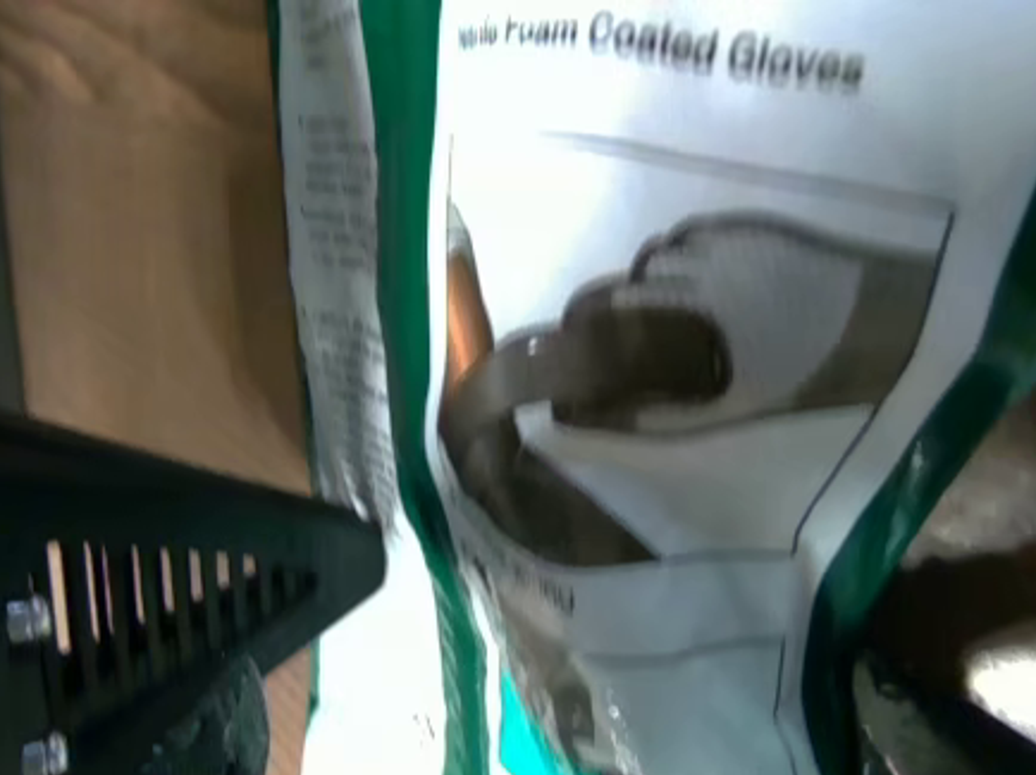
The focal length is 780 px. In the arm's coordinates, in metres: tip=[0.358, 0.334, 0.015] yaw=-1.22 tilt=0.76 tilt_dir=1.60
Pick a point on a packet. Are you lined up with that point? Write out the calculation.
Packet: at (691, 227)
Going straight down, the gripper lands at: (649, 636)
Gap right in the image ≈ 0.011 m
Gap up in the image ≈ 0.058 m
Image right, in the arm's axes = (cos(yaw), sin(yaw)) = (cos(-1.22), sin(-1.22)) = (0.344, -0.939)
Image up, in the arm's axes = (-sin(yaw), cos(yaw)) = (0.939, 0.344)
Move = gap right × image right + gap up × image up = 0.011 × (0.344, -0.939) + 0.058 × (0.939, 0.344) = (0.058, 0.010) m
Goal = tip + move = (0.358, 0.334) + (0.058, 0.010) = (0.416, 0.344) m
Length of the move = √(0.058² + 0.010²) = 0.059 m
Lined up (within 0.02 m)? 0.059 ≥ 0.02, so no
